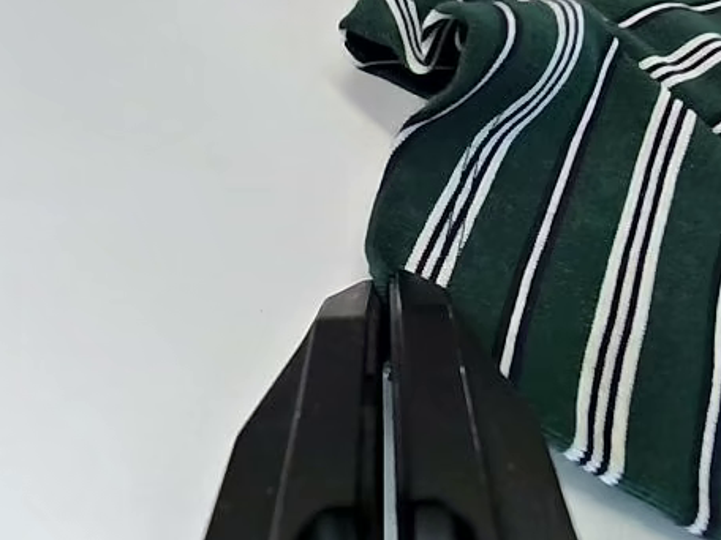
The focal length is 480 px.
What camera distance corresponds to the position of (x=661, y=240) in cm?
11.0

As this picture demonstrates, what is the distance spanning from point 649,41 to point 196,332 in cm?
15.4

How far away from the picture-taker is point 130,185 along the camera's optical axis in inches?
4.81

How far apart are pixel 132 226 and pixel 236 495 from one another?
84mm

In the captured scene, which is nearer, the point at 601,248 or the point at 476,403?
the point at 476,403

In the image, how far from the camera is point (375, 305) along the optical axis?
8.2 cm

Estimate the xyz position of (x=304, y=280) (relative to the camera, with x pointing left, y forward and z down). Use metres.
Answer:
(0.013, 0.114, 0.002)

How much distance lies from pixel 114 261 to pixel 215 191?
3.0cm

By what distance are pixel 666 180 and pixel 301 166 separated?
89 mm

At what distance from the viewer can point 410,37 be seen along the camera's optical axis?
12.2cm

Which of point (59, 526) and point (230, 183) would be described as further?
point (230, 183)

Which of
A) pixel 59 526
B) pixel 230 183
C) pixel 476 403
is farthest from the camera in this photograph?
pixel 230 183

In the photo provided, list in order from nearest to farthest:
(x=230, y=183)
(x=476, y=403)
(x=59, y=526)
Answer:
(x=476, y=403)
(x=59, y=526)
(x=230, y=183)

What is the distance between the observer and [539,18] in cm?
11.9

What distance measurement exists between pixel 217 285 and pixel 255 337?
16 mm

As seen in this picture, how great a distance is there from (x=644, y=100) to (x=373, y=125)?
69mm

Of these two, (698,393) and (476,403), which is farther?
(698,393)

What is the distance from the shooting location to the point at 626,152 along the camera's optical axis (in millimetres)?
118

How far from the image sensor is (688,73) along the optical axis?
141 mm

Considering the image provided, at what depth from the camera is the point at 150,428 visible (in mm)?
97

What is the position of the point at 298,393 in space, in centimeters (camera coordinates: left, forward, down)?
(0.8, 6.3, 1.7)

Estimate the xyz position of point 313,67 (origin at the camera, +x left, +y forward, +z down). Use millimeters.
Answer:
(14, 145, -62)

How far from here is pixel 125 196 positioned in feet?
0.396
